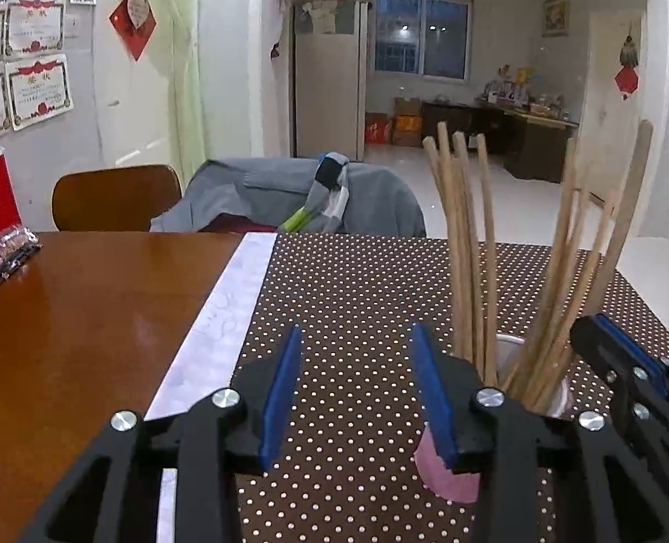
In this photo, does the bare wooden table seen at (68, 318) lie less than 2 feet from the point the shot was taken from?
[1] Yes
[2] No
1
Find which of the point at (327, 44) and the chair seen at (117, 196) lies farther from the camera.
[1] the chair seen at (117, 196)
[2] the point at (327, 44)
2
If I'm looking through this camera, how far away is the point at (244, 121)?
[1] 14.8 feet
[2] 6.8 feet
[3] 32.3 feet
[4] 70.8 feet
2
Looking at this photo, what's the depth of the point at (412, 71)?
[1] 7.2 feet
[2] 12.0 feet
2
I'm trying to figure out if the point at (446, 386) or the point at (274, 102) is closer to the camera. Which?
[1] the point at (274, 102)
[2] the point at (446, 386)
2
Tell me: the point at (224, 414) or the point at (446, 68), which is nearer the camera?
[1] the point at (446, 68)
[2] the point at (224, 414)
2
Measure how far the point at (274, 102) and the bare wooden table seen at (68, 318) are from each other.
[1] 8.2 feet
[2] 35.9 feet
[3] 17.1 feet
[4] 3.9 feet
1
